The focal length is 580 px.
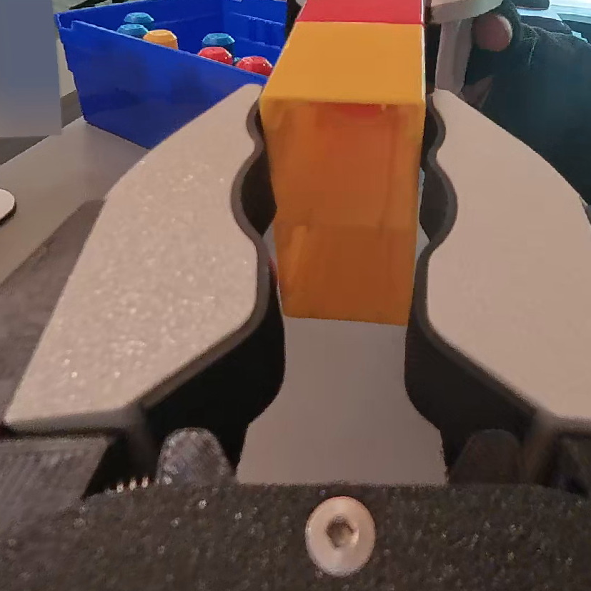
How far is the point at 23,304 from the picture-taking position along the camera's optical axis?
8.1 cm

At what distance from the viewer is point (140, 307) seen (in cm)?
7.9

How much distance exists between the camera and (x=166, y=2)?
1.794 ft

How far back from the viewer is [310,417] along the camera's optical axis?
0.940 ft

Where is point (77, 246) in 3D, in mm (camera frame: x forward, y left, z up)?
(87, 31, 8)

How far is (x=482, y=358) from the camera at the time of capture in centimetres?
7.1

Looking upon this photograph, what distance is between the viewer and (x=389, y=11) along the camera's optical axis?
4.91 inches

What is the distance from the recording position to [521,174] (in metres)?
0.09

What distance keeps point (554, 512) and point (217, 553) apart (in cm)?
2.9

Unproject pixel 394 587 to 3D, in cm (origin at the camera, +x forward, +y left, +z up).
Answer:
(5.4, -0.8, -2.2)

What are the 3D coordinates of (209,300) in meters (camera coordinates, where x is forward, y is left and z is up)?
(0.079, 0.011, 0.001)

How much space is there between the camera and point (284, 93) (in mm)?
104

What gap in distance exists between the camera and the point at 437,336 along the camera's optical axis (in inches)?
2.90
